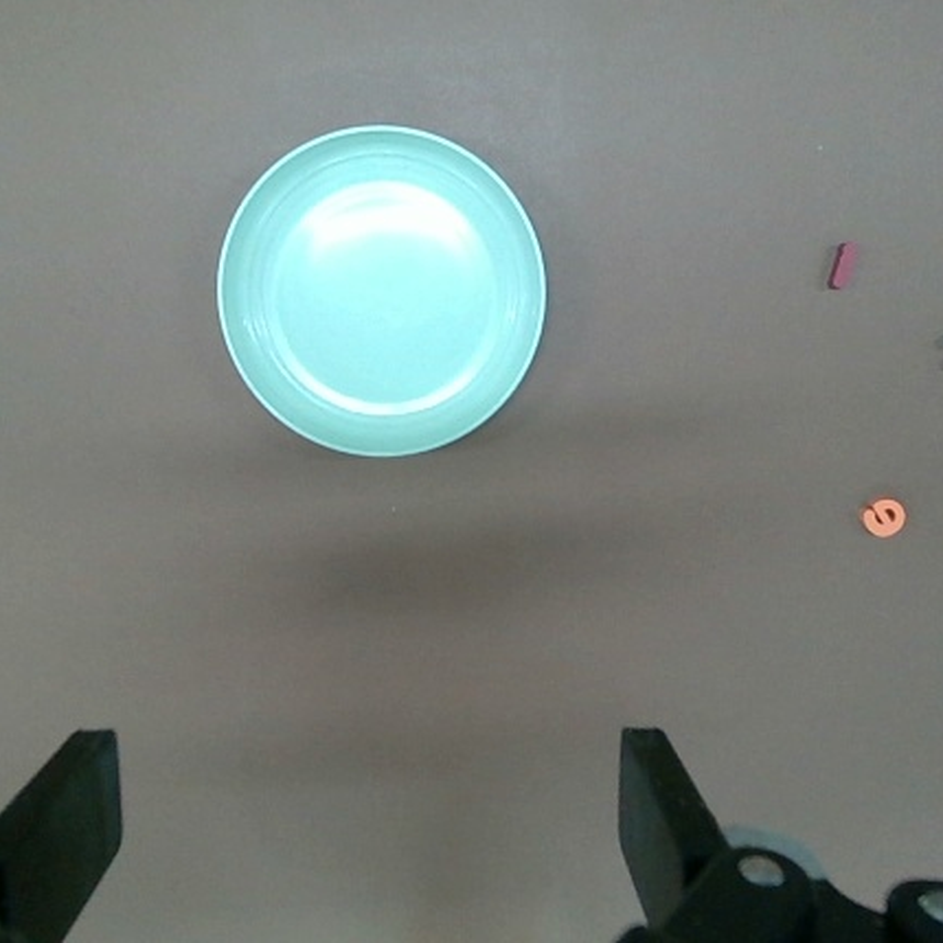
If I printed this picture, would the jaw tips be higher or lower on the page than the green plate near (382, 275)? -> lower
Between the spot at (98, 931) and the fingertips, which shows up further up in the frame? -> the fingertips
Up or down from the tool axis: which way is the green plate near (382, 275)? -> up
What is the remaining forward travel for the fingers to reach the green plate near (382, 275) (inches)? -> 15 in
